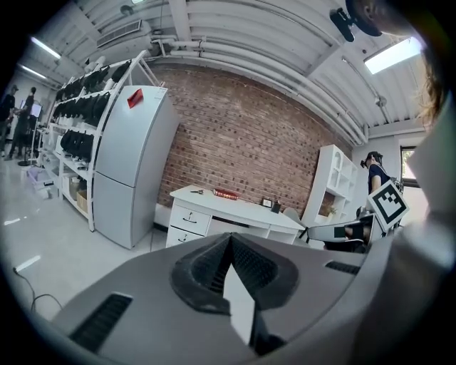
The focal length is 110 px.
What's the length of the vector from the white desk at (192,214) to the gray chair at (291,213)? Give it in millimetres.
1364 millimeters
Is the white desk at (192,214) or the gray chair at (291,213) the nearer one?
The white desk
